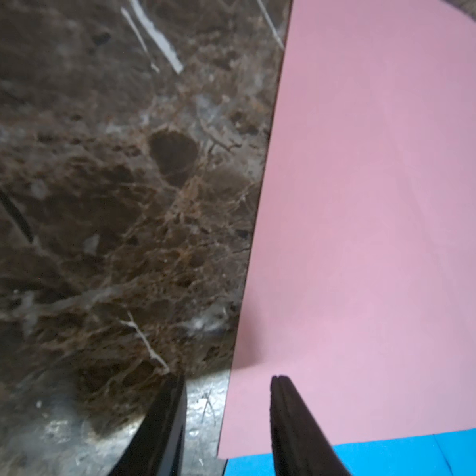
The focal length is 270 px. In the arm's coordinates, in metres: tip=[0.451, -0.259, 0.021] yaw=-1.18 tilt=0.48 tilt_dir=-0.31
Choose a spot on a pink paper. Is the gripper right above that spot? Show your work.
Pink paper: at (419, 142)
Going straight down, the gripper lands at: (220, 375)
Offset right in the image ≈ 0.091 m
Offset up in the image ≈ 0.086 m
Image right, in the arm's axes = (cos(yaw), sin(yaw)) = (cos(-1.18), sin(-1.18)) = (0.381, -0.925)
Image up, in the arm's axes = (-sin(yaw), cos(yaw)) = (0.925, 0.381)
Move = offset right × image right + offset up × image up = 0.091 × (0.381, -0.925) + 0.086 × (0.925, 0.381) = (0.114, -0.051) m
New position = tip + move = (0.451, -0.259) + (0.114, -0.051) = (0.565, -0.310) m
Distance to move = √(0.114² + (-0.051)²) = 0.125 m
Lined up (within 0.02 m)? 0.125 ≥ 0.02, so no
